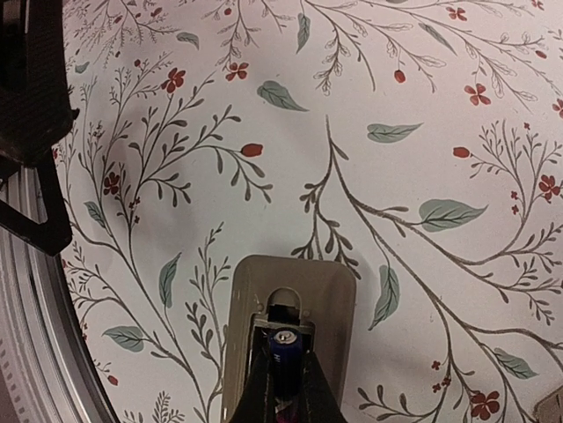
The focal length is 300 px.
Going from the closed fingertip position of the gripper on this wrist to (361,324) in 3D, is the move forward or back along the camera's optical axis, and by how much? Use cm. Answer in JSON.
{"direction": "forward", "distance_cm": 2.1}

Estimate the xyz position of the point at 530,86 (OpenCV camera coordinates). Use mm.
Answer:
(134, -66, 114)

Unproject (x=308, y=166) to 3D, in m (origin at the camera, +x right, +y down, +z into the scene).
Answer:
(0.012, -0.019, 0.136)

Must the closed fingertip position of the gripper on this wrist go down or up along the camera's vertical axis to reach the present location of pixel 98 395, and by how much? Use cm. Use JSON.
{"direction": "down", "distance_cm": 7.2}

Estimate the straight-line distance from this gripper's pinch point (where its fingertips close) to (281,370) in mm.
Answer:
9

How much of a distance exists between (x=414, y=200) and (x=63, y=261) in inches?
8.54

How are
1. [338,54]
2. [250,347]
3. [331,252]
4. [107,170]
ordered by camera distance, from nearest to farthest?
[250,347], [331,252], [338,54], [107,170]

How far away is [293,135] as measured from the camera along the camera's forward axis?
14.2cm

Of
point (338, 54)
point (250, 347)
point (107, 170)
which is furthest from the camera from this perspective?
point (107, 170)

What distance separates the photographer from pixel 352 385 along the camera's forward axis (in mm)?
109

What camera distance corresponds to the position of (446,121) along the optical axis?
124 millimetres

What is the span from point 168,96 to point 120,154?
48mm

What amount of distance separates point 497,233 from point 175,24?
0.812ft

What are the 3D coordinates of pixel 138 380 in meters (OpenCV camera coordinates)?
(-0.080, 0.094, 0.134)

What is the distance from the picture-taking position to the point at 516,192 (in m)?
0.11

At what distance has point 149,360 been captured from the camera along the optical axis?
0.14 meters

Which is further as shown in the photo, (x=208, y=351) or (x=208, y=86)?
(x=208, y=86)

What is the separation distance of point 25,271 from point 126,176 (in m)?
0.14

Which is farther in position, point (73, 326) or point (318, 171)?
point (73, 326)

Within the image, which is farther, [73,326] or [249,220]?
[73,326]

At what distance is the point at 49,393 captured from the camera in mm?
150

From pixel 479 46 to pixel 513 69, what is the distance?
23 millimetres

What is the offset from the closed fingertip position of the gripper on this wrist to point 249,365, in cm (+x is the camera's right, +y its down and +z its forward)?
(-1.4, 0.5, 0.7)

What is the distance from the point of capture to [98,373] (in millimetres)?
142

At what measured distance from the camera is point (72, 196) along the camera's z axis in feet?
0.58

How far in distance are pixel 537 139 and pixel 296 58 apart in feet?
0.44

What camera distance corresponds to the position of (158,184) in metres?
0.16
